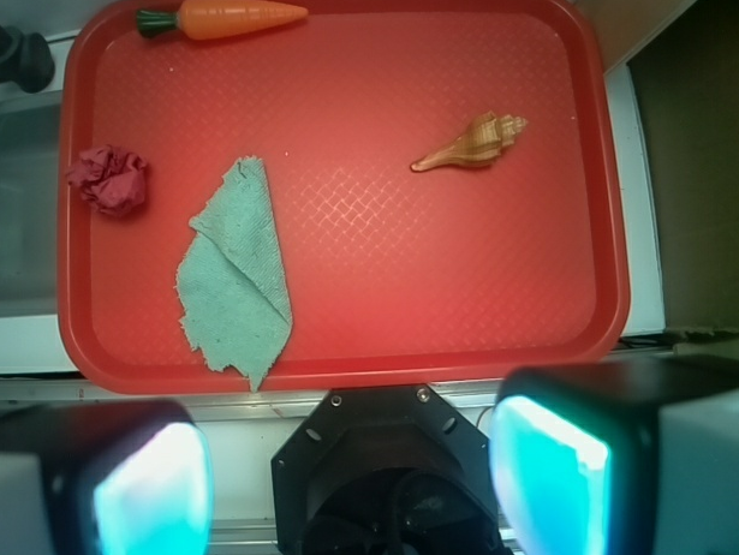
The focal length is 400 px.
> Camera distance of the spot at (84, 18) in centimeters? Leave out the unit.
29.3
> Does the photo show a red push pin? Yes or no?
no
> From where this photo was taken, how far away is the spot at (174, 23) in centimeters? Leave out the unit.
28.8
